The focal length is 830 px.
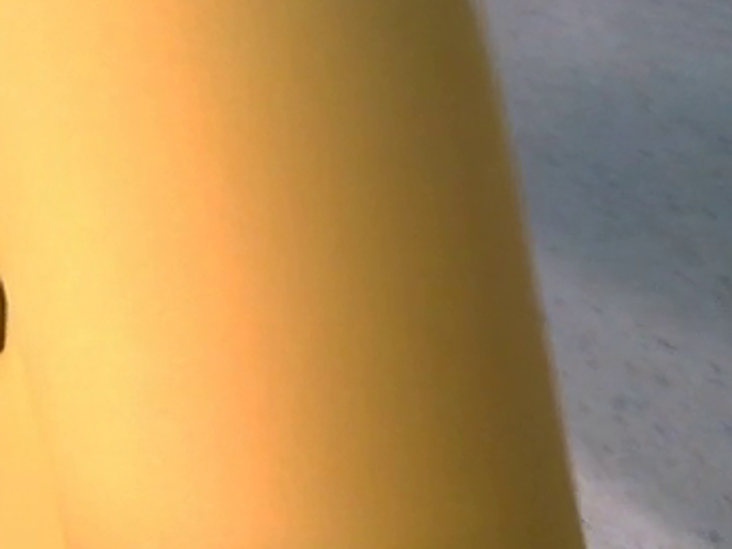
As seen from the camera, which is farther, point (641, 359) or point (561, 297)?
point (561, 297)

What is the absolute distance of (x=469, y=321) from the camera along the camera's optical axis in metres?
0.07

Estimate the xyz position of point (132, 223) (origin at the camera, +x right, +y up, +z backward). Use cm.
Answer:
(-2.0, 0.4, -7.0)

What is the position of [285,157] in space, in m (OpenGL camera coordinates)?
(-0.007, 0.009, -0.069)

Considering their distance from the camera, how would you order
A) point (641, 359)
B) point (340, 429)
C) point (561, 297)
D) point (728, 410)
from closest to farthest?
point (340, 429) → point (728, 410) → point (641, 359) → point (561, 297)

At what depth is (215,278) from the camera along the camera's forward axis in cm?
6.8

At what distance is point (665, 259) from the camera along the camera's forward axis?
1.337ft

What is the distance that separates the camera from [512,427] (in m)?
0.07

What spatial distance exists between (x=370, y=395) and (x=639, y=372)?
1.110ft

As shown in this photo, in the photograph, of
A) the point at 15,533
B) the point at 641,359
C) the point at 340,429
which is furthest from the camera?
the point at 641,359

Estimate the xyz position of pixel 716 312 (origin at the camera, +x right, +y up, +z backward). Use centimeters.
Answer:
(15.5, -1.8, -37.7)

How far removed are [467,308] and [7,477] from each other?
134 millimetres

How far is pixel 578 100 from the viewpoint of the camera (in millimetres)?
500

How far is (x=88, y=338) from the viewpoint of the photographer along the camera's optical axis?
72 millimetres

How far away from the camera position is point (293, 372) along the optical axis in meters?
0.07

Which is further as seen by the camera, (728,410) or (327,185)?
(728,410)

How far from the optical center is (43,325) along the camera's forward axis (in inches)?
3.00

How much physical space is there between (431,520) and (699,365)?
330mm

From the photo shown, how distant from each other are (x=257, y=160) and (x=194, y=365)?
18 mm

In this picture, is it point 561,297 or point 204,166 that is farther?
point 561,297

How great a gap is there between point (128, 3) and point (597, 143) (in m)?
0.43

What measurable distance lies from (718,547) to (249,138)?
314mm

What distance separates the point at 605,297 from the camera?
413 millimetres
